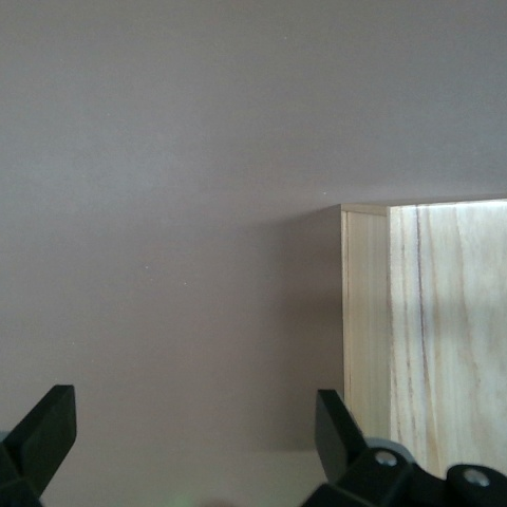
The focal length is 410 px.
[INFO] the wooden box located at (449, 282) left-right relation to gripper: right
[INFO] EE vertical move in image to aim at the wooden box: up
[INFO] the wooden box distance along gripper axis: 26.4 cm
